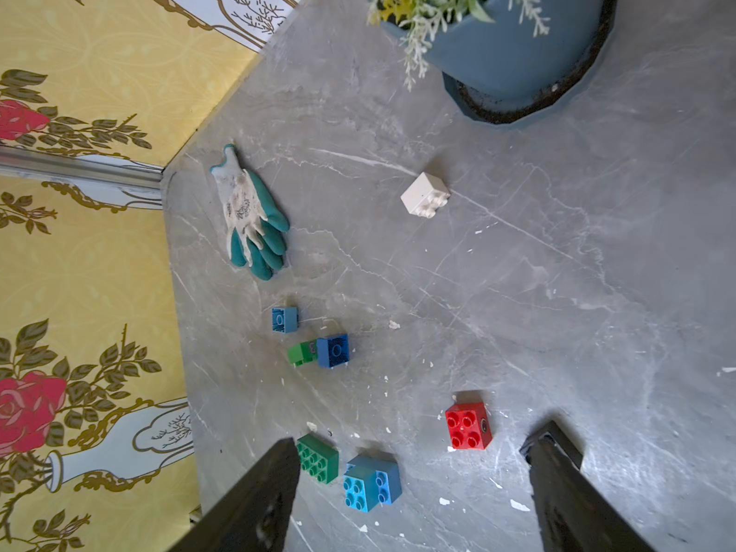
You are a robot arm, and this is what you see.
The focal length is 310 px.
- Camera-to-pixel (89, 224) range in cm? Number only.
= 71.3
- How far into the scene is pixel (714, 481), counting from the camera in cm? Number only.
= 17.2
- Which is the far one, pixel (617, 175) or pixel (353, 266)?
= pixel (353, 266)
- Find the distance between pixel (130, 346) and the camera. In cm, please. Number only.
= 71.1
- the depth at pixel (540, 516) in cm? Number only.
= 8.2
